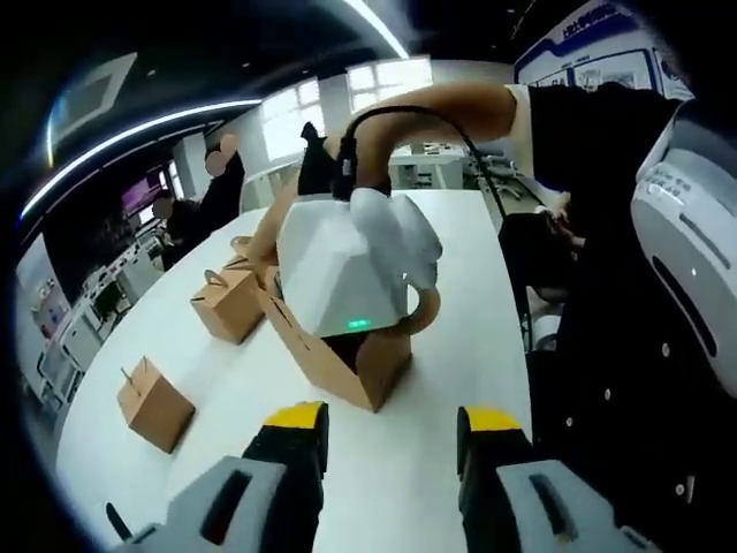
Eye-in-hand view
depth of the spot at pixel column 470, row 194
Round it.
around 78 cm
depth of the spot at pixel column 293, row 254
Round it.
around 12 cm
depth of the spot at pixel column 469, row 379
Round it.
around 26 cm
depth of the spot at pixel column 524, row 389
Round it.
around 23 cm
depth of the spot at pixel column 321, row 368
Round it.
around 22 cm
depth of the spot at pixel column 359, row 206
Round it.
around 10 cm
